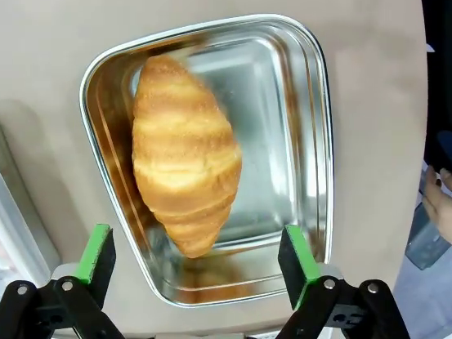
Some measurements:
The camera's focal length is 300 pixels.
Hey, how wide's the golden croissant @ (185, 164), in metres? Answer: 0.067 metres
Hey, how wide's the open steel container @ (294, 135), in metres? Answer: 0.130 metres
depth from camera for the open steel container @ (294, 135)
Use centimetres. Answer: 19.8 centimetres
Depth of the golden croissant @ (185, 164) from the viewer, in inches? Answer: 6.4 inches
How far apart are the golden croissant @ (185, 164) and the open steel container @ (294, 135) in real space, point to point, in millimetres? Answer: 84 millimetres
